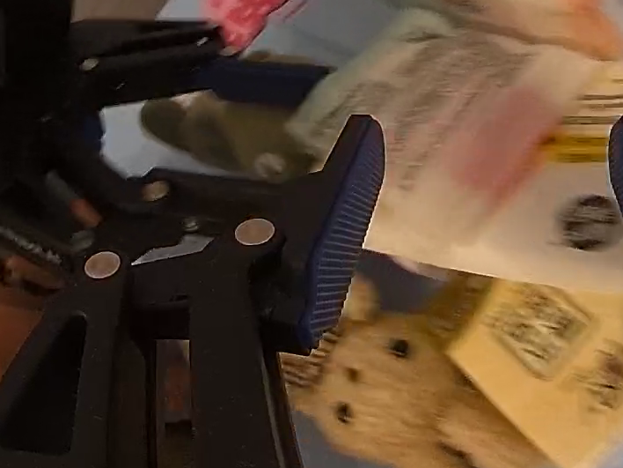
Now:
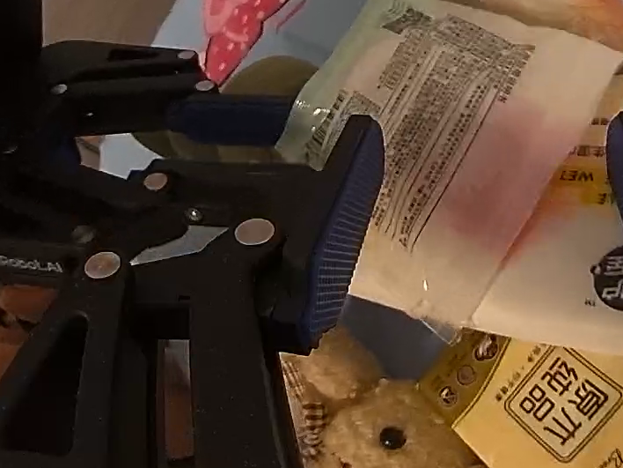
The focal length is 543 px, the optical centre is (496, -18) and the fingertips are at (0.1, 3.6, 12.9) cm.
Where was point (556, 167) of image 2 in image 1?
[538, 136]
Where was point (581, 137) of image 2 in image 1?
[561, 113]
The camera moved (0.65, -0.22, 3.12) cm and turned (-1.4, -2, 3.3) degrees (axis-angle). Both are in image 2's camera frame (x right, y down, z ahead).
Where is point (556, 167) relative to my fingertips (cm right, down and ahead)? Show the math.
Same point in image 1: (538, 136)
Lens distortion: small
With the camera's turn undone = (538, 136) rotated by (1.4, 2, -3.3) degrees = (565, 119)
Parallax in y = 119 − 167 = -48 px
Pixels from centre = 119 − (-18) = 137 px
Depth = (focal length × move down − pixels from centre × move ahead) ÷ parallax = (543 × (-0.22) − 137 × 3.12) ÷ (-48) = (-119.46 − 427.44) ÷ (-48) = -546.9 ÷ (-48) = 11.4 cm
Right of the camera ≈ 1.3 cm
Down from the camera ≈ 4.1 cm
From the fingertips = (right, down, depth) − fingertips = (1.3, 4.1, 11.4) − (0.1, 3.6, 12.9) = (1.2, 0.5, -1.5) cm
Is that point where the fingertips would close? yes
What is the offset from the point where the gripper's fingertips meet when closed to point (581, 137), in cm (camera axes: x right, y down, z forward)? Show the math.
Same point in image 1: (561, 113)
Lens distortion: small
With the camera's turn undone = (561, 113) rotated by (1.4, 2, -3.3) degrees = (587, 95)
Parallax in y = 95 − 137 = -42 px
Pixels from centre = 95 − (-18) = 113 px
Depth = (focal length × move down − pixels from centre × move ahead) ÷ parallax = (543 × (-0.22) − 113 × 3.12) ÷ (-42) = (-119.46 − 352.56) ÷ (-42) = -472.02 ÷ (-42) = 11.2 cm
Right of the camera = (x − centre x) × depth ÷ focal length = (581 − 496) × 11.2 ÷ 543 = 1.8 cm
Down from the camera = (y − centre y) × depth ÷ focal length = (137 − (-18)) × 11.2 ÷ 543 = 3.2 cm
From the fingertips = (right, down, depth) − fingertips = (1.8, 3.2, 11.2) − (0.1, 3.6, 12.9) = (1.7, -0.4, -1.7) cm
Is that point where the fingertips would close? yes
